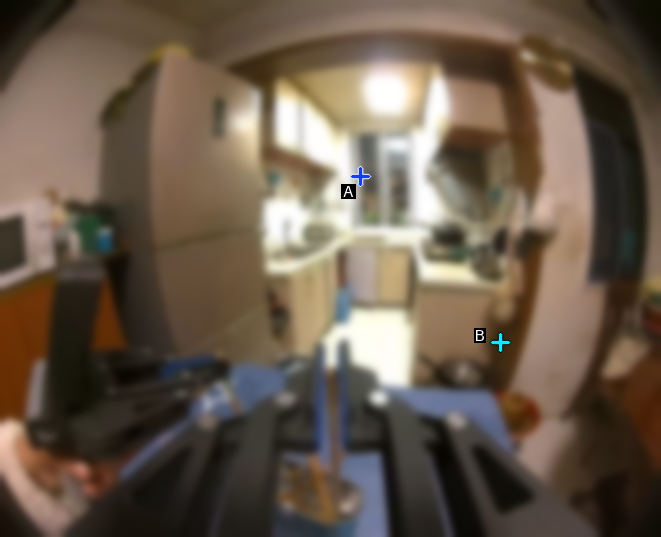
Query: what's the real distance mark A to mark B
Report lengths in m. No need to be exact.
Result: 2.7 metres
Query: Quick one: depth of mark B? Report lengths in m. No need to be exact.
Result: 1.2 metres
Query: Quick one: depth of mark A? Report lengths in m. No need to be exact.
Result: 3.2 metres
